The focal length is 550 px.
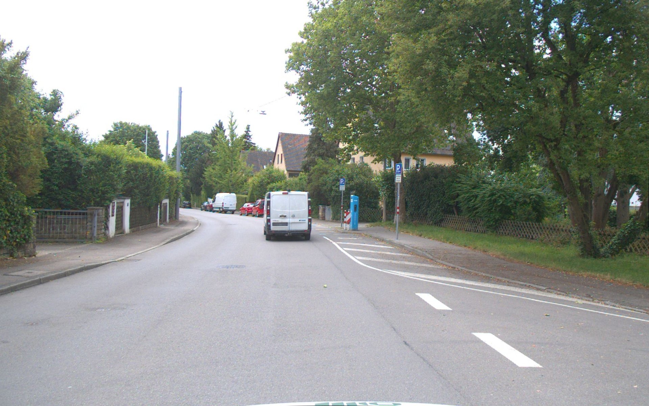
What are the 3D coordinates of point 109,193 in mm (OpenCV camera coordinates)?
(-7651, -201, 18971)

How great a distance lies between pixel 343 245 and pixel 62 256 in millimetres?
9461

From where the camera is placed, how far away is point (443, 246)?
18836 millimetres

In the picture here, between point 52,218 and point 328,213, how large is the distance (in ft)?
98.1

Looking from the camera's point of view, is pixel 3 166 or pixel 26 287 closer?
pixel 26 287

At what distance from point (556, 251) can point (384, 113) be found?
13.2m

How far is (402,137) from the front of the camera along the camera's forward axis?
29.2 m

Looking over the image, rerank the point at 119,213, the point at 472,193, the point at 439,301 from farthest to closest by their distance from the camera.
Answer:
the point at 472,193 → the point at 119,213 → the point at 439,301

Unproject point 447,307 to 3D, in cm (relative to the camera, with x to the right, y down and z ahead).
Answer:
(181, 157, 839)

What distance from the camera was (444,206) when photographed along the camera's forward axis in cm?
3038

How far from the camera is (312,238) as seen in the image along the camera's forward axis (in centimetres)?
2330

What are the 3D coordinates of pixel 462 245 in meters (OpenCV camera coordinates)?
(4.72, 1.56, 19.45)

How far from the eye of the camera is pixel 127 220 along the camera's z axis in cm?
2185

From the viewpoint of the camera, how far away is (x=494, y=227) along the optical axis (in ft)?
86.1

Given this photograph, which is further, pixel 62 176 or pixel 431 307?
pixel 62 176

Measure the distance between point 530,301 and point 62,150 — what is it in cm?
1533

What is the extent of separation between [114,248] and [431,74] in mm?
11154

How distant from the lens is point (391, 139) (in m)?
28.7

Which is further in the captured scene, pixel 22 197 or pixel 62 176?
pixel 62 176

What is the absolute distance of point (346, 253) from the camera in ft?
55.6

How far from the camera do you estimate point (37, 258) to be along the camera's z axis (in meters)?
13.3

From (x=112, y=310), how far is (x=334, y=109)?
22.1 meters

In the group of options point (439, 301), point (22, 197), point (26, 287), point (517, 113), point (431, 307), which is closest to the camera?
point (431, 307)
